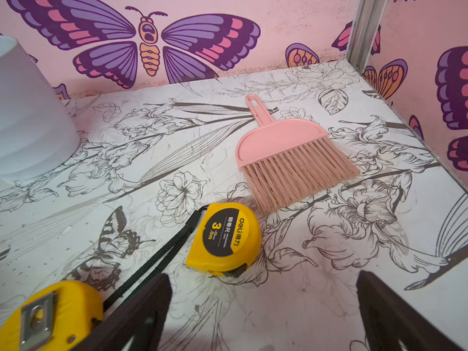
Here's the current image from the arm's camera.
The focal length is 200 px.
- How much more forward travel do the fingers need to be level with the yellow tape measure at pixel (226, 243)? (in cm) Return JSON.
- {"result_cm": 5.4}
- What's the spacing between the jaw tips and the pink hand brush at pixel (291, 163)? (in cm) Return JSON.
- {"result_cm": 14.6}
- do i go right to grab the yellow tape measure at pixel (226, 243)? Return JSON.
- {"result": false}
